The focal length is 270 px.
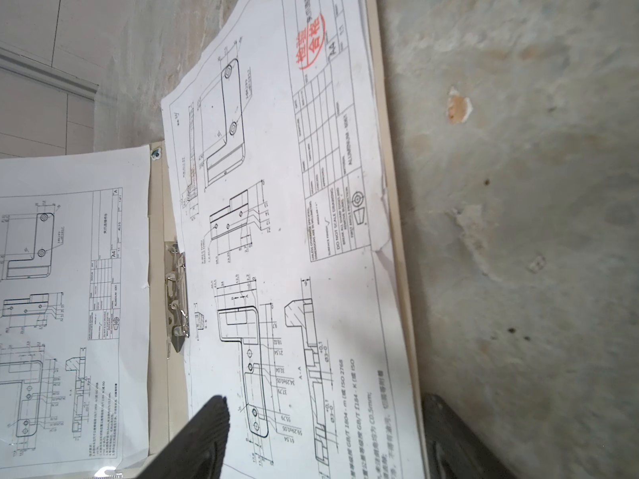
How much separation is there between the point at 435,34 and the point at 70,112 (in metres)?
0.88

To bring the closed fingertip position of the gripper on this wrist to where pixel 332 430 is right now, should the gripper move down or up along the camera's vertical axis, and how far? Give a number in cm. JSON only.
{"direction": "down", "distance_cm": 2.9}

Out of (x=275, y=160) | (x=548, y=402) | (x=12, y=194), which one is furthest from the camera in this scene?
(x=12, y=194)

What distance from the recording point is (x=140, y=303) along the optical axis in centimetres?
26.3

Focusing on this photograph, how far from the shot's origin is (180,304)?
24.9cm

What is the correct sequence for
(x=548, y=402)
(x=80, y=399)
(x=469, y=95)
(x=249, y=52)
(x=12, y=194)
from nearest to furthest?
(x=548, y=402) → (x=469, y=95) → (x=249, y=52) → (x=80, y=399) → (x=12, y=194)

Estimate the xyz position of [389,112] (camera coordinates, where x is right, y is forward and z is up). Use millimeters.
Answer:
(28, 112, 48)

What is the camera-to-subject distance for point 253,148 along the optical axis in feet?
0.57

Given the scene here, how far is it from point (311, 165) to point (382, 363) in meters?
0.09

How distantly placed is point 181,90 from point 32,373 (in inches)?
10.99

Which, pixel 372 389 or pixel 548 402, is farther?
pixel 372 389

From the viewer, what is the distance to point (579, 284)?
7.0cm

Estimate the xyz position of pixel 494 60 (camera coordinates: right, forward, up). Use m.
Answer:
(0.056, 0.088, 0.054)

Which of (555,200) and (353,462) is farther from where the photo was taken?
(353,462)

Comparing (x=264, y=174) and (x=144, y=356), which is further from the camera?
(x=144, y=356)

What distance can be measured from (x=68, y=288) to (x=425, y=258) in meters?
0.33

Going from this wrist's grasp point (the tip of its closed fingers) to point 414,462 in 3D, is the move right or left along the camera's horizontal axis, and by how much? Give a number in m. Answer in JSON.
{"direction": "right", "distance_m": 0.034}

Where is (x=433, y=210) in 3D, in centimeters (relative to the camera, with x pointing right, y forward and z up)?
(4.2, 9.8, 0.9)

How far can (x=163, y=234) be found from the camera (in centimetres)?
27.5

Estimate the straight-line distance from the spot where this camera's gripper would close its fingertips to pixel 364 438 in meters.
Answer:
0.03

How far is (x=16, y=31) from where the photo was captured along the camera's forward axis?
53.8 centimetres

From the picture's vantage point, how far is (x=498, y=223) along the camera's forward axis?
0.08 meters

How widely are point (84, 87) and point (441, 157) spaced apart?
2.896ft

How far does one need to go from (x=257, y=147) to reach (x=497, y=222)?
5.42 inches

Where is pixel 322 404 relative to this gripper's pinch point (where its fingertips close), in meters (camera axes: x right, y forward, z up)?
(0.001, 0.035, -0.020)

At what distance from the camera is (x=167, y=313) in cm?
25.9

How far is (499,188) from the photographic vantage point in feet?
0.28
